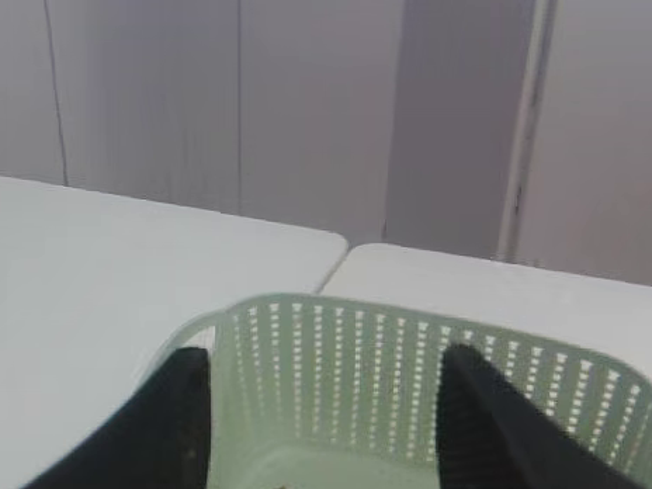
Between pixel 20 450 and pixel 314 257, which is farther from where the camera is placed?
pixel 314 257

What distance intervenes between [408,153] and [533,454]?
1.559 meters

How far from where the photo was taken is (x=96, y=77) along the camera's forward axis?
121.5cm

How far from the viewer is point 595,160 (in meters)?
1.292

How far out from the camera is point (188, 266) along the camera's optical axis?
0.607m

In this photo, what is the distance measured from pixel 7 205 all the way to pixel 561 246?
1.040 metres

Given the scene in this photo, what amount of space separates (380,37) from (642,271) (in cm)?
74.4

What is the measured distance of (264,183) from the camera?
5.914 ft

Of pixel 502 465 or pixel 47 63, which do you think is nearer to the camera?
pixel 502 465

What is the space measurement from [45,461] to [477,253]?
1214 millimetres

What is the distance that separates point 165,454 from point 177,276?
51.0 centimetres

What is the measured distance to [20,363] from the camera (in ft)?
1.531

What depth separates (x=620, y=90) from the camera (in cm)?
122.6

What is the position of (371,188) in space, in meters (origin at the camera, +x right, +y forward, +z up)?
(0.114, 1.721, 0.139)

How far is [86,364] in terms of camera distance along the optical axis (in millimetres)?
468

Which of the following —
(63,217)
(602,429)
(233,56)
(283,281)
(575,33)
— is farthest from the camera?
(233,56)

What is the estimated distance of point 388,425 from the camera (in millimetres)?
385

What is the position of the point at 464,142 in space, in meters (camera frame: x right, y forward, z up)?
(0.291, 1.452, 0.215)

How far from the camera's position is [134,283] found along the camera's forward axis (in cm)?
57.5

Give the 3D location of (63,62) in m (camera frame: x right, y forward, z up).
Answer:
(-0.434, 1.130, 0.302)

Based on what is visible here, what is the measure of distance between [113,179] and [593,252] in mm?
946

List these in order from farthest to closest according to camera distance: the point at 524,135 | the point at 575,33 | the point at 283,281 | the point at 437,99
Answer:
the point at 437,99, the point at 524,135, the point at 575,33, the point at 283,281
